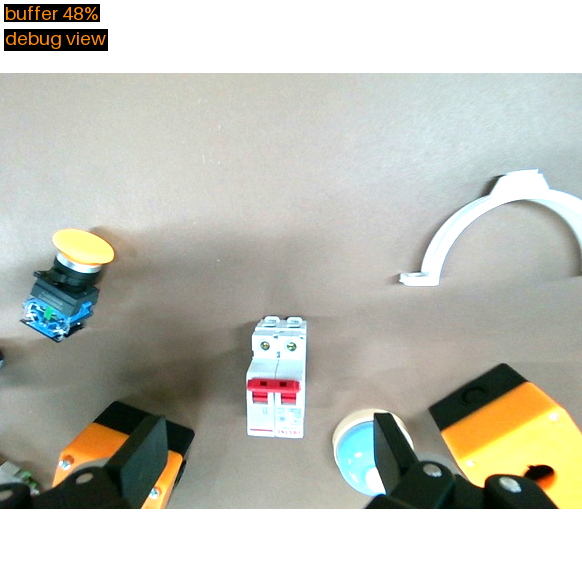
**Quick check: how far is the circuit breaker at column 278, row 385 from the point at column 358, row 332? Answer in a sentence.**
That's roughly 3.5 inches.

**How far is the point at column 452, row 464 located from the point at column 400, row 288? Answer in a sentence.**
It comes to 6.4 inches.

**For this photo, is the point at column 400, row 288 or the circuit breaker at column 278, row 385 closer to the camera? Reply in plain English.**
The circuit breaker at column 278, row 385, by the look of it.

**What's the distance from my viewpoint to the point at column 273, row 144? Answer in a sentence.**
It's 9.5 inches away.

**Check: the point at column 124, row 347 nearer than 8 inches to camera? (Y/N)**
N

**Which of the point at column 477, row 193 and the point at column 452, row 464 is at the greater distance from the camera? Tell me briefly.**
Looks like the point at column 452, row 464.

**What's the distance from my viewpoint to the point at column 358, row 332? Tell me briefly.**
10.7 inches from the camera.

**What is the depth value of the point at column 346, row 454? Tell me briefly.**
Close to 10.5 inches.

